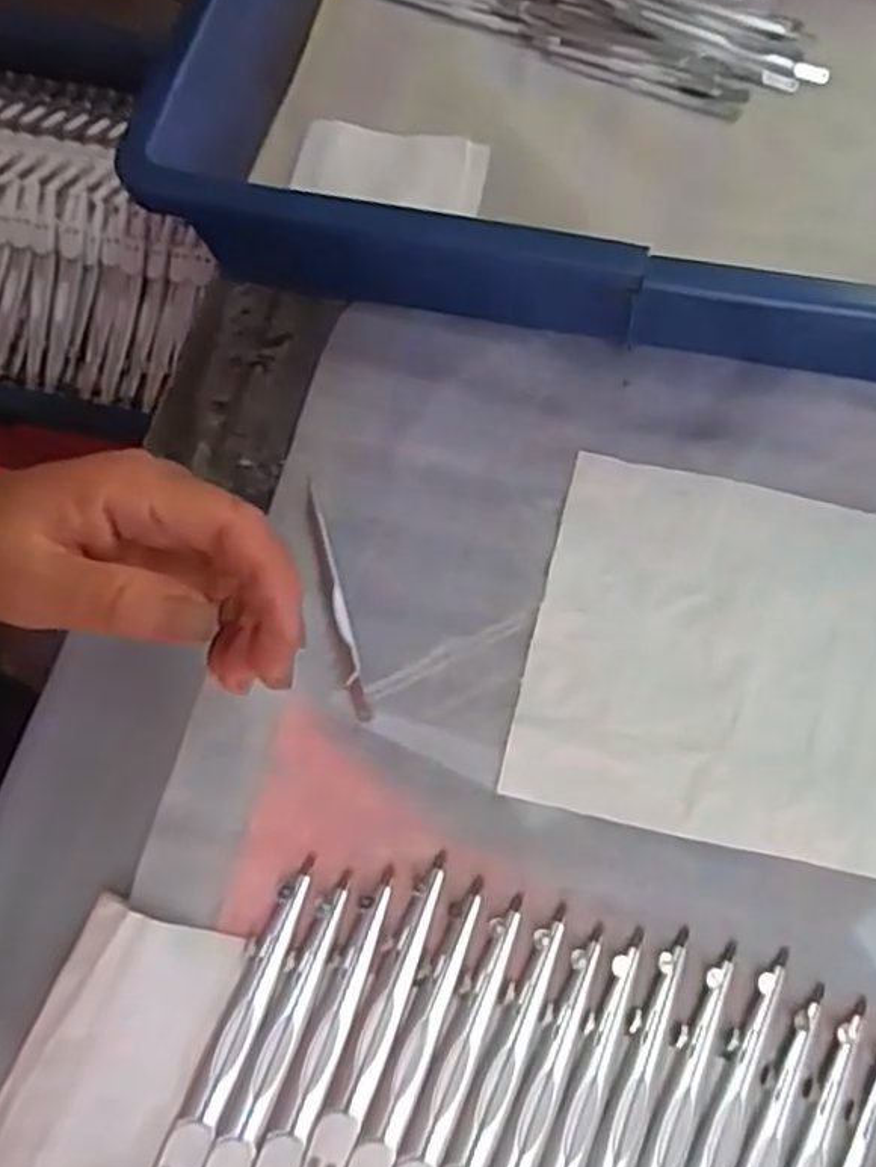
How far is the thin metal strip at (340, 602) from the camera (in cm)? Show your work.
Opposite edges: (310, 485), (364, 721)
Physical size ≈ 10.2 cm
Size in the image = sqrt((364 - 310)^2 + (721 - 485)^2) = 242 px
Focal length ≈ 870 px
Depth = focal length * physical size / size in the image = 870 * 10.2 / 242 = 36.7 cm
